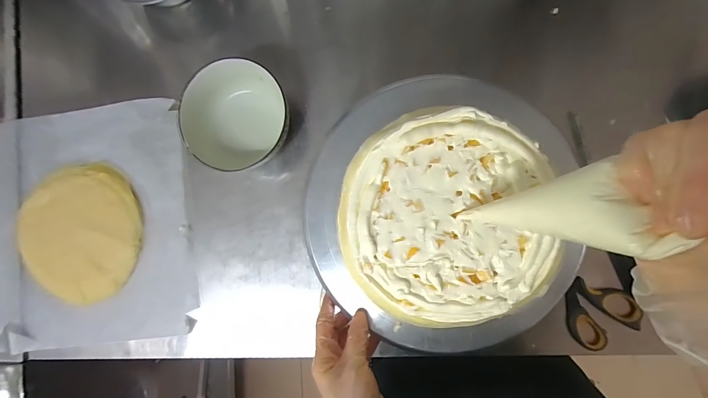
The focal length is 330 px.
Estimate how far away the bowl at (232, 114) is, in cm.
46.6
